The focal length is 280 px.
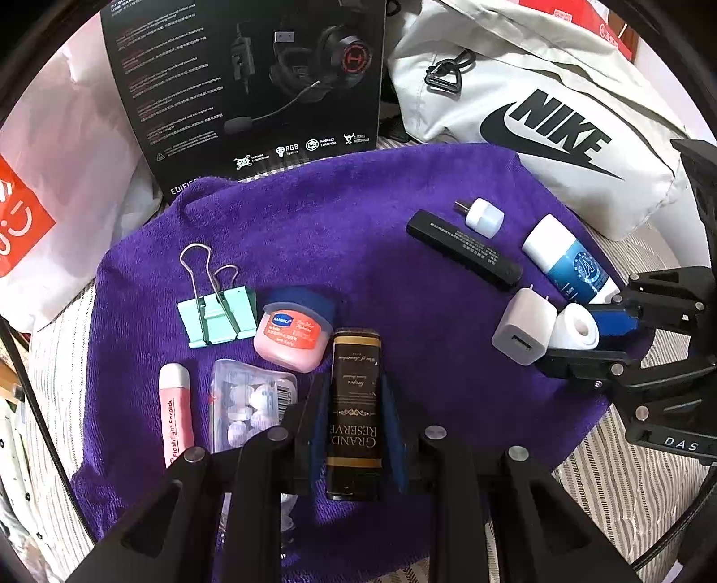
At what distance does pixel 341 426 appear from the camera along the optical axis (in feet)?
0.359

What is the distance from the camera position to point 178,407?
0.353 feet

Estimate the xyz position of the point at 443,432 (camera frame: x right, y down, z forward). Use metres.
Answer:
(0.028, 0.038, 0.077)

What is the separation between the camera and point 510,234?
17.9 cm

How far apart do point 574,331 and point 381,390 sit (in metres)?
0.106

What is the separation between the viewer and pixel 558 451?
106 millimetres

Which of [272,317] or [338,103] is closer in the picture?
[272,317]

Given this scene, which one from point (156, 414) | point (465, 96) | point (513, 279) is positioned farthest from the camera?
point (465, 96)

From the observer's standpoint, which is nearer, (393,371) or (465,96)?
(393,371)

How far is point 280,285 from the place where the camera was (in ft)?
0.503

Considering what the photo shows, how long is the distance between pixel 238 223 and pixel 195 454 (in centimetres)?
14.2

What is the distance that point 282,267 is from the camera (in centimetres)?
16.0

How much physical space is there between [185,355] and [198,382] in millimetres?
19

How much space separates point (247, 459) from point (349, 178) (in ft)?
0.567

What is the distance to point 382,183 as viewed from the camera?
7.20 inches

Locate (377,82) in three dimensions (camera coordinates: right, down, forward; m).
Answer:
(0.019, -0.195, 0.174)

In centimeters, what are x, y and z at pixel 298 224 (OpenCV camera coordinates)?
(-3.8, -5.8, 17.5)

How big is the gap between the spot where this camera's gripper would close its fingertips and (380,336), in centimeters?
2.7

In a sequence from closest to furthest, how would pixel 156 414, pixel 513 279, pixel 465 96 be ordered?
1. pixel 156 414
2. pixel 513 279
3. pixel 465 96

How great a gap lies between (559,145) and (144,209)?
36.9 centimetres

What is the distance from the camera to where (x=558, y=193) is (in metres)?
0.195

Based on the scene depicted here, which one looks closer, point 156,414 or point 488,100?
point 156,414

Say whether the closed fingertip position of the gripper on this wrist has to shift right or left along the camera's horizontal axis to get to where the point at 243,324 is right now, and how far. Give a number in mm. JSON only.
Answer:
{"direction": "left", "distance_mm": 57}

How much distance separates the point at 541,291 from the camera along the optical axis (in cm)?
15.5

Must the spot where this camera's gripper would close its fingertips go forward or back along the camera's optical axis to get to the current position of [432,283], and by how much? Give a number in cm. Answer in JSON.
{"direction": "forward", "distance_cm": 2.5}

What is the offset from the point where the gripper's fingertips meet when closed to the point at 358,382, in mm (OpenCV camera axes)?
(2, -3, -12)

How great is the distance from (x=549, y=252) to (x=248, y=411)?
0.188 m
